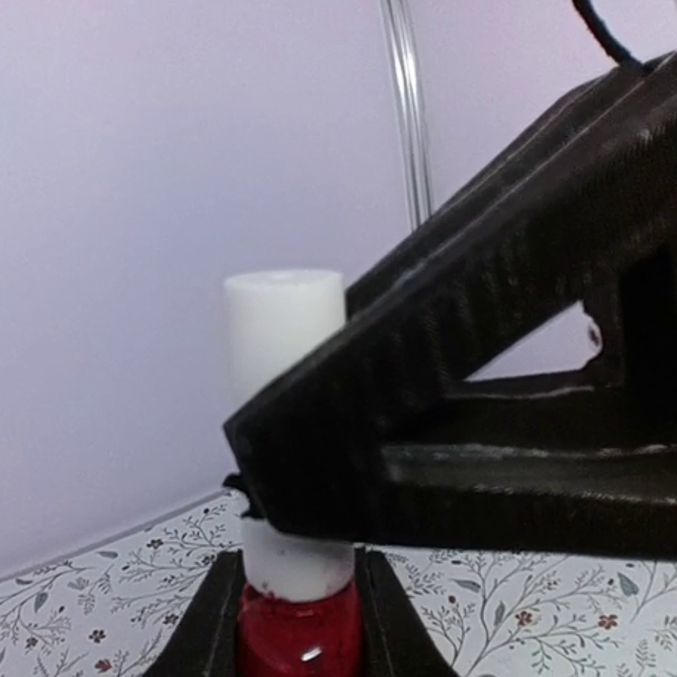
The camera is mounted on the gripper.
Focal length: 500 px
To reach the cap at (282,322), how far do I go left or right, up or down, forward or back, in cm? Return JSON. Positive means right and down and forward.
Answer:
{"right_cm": -0.2, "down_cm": -6.2, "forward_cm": -1.0}
